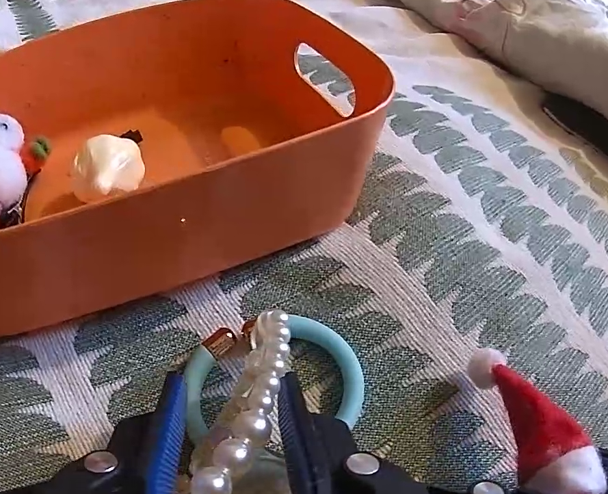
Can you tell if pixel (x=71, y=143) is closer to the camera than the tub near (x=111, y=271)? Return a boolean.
false
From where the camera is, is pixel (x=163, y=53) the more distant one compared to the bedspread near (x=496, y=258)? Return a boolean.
true
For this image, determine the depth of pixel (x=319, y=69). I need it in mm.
approximately 268 mm
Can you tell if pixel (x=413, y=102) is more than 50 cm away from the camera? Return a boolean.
false
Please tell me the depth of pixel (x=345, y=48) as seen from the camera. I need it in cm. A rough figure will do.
approximately 17 cm
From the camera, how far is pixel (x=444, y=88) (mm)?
approximately 290 mm
